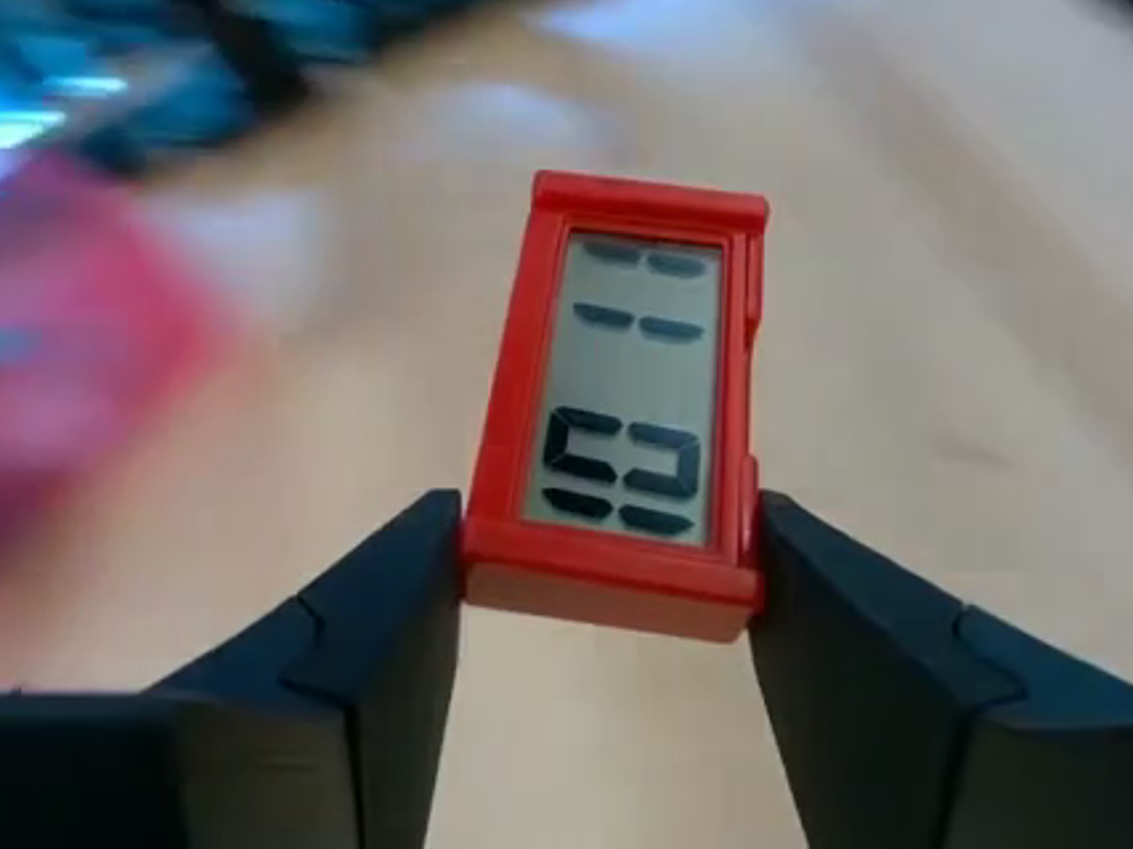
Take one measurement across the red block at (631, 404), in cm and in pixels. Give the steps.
Real size ≈ 3.3 cm
Opposite edges: (491, 387), (749, 420)
Size in the image = sqrt((749 - 491)^2 + (420 - 387)^2) = 260 px
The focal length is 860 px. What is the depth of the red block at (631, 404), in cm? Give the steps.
Depth = focal length * real size / size in the image = 860 * 3.3 / 260 = 10.9 cm
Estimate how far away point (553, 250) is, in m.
0.12
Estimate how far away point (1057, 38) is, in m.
0.29
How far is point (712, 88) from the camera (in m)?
0.34
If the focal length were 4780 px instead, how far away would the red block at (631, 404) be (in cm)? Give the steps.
Depth = focal length * real size / size in the image = 4780 * 3.3 / 260 = 60.7 cm
